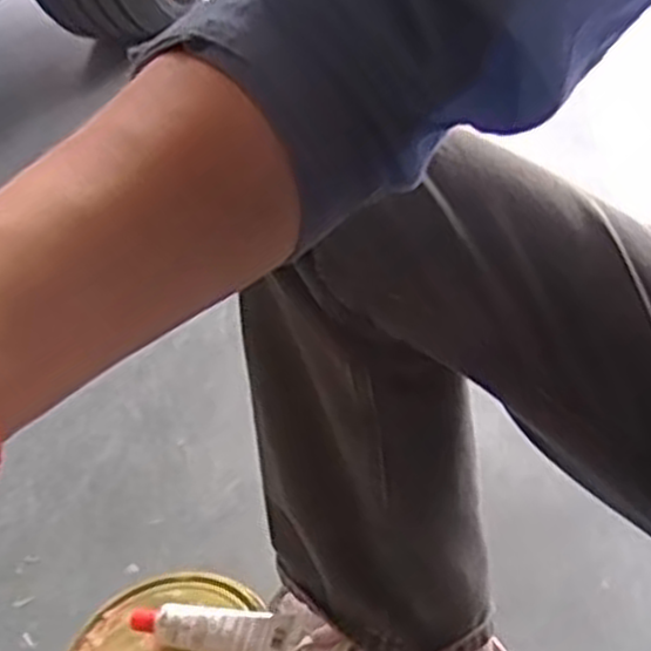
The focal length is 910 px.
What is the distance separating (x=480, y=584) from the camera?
62.8 cm

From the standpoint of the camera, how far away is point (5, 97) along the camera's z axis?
1843 millimetres

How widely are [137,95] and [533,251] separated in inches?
10.78

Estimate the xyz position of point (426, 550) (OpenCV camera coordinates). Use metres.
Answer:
(0.071, 0.157, 0.617)

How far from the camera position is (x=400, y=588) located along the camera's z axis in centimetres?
61.8

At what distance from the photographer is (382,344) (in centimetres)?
56.1

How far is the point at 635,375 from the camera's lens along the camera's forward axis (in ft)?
1.639

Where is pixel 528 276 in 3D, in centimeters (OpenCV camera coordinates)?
(11.7, -2.7, 51.6)

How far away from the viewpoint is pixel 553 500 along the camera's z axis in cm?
86.2

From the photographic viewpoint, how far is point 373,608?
0.617m

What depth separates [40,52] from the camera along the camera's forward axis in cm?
196.2

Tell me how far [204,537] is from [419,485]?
0.403 metres

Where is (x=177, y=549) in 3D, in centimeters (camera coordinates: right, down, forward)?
(-14.7, 22.8, 92.6)

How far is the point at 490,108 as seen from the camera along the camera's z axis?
0.344 metres
